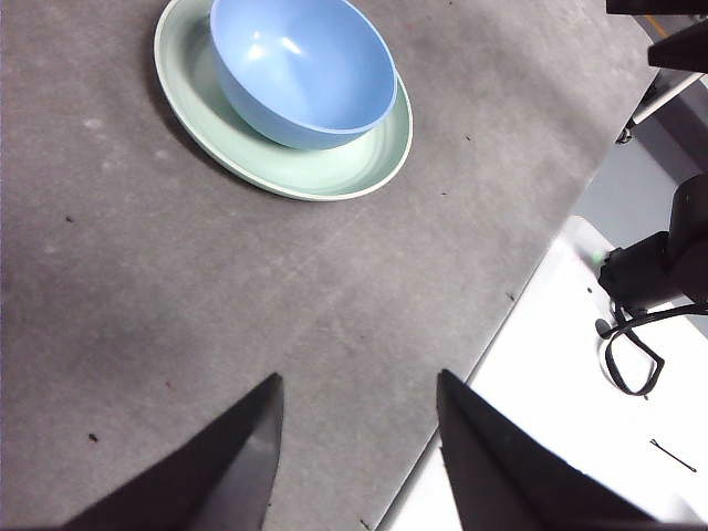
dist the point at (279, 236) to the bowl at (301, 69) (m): 0.154
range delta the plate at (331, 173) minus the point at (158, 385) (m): 0.110
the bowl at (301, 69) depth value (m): 0.412
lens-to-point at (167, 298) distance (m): 0.297
